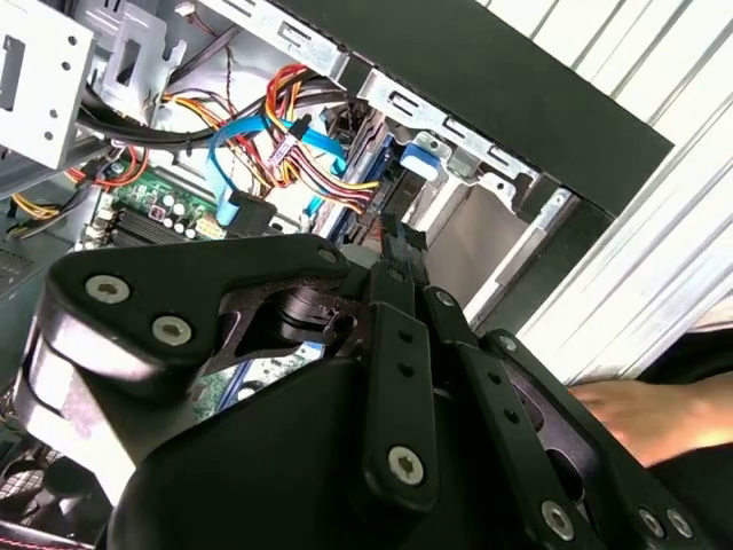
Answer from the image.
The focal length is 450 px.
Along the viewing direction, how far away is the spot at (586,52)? 326 millimetres
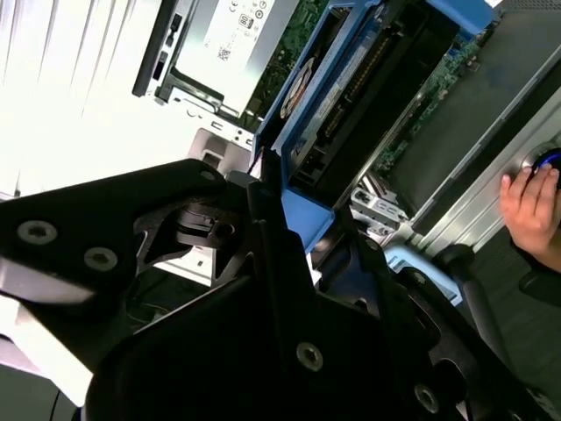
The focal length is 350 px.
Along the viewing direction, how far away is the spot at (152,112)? 499 millimetres
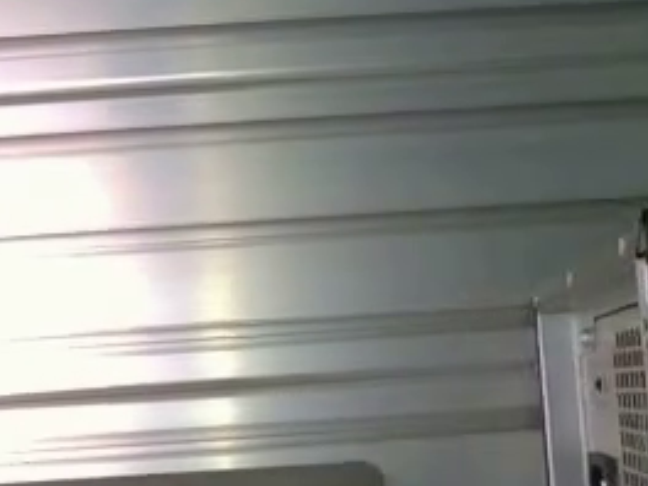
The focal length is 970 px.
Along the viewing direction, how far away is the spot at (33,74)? 400 millimetres
